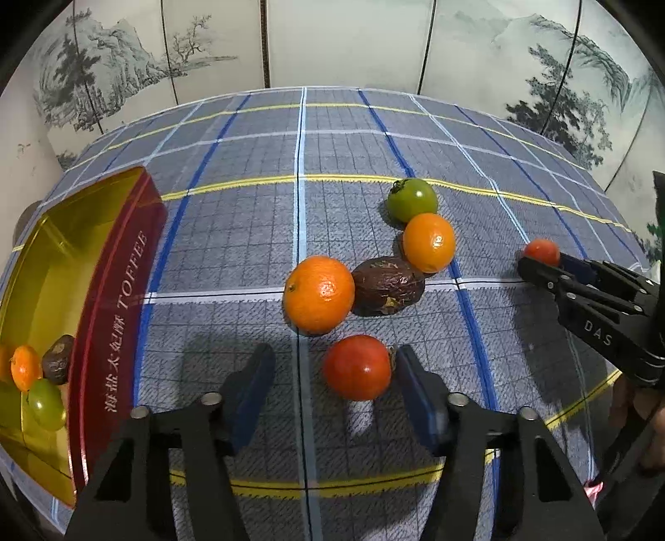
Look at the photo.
[INFO] range to the red tomato: 4.0 inches.
[INFO] the red tomato width (real): 1.2 inches.
[INFO] closer one (the desk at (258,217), the toffee tin): The toffee tin.
